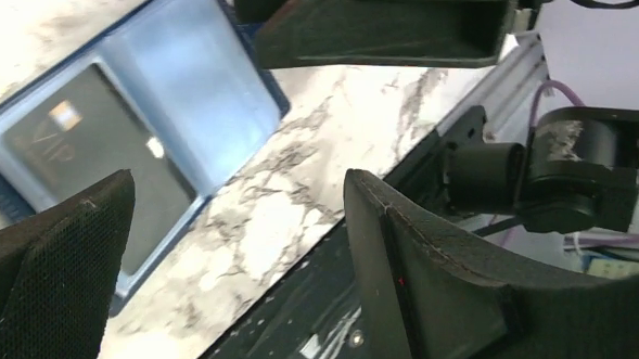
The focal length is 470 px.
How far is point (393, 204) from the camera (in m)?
0.11
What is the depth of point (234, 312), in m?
0.27
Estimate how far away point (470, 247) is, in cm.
8.3
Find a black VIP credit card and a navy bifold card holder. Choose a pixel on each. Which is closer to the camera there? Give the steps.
Black VIP credit card: at (79, 139), depth ≈ 20.4 cm
Navy bifold card holder: at (156, 104), depth ≈ 23.1 cm
Compare the depths: 20.4 < 23.1
Answer: black VIP credit card
